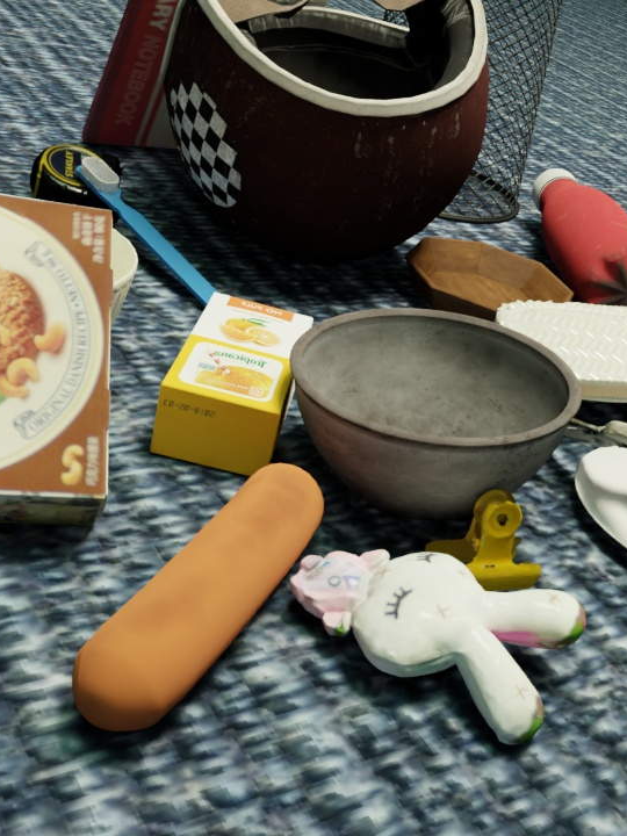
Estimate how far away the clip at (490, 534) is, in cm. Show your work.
Edges: (474, 507), (538, 579)
Physical span across the view ≈ 4.6 cm
Apparent span = √((538 − 474)² + (579 − 507)²) = 96 px
Focal length ≈ 1070 px
Distance from the camera = focal length × physical span ÷ apparent span = 1070 × 4.6 ÷ 96 = 51.3 cm
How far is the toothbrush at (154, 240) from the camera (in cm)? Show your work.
Edges: (81, 160), (214, 293)
Physical span across the view ≈ 12.4 cm
Apparent span = √((214 − 81)² + (293 − 160)²) = 188 px
Distance from the camera = focal length × physical span ÷ apparent span = 1070 × 12.4 ÷ 188 = 70.6 cm
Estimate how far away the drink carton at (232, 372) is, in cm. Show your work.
Edges: (254, 301), (204, 466)
Physical span across the view ≈ 9.2 cm
Apparent span = √((254 − 204)² + (466 − 301)²) = 172 px
Distance from the camera = focal length × physical span ÷ apparent span = 1070 × 9.2 ÷ 172 = 57.2 cm
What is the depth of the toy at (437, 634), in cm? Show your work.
Edges: (290, 588), (542, 700)
Physical span across the view ≈ 11.5 cm
Apparent span = √((542 − 290)² + (700 − 588)²) = 276 px
Distance from the camera = focal length × physical span ÷ apparent span = 1070 × 11.5 ÷ 276 = 44.6 cm
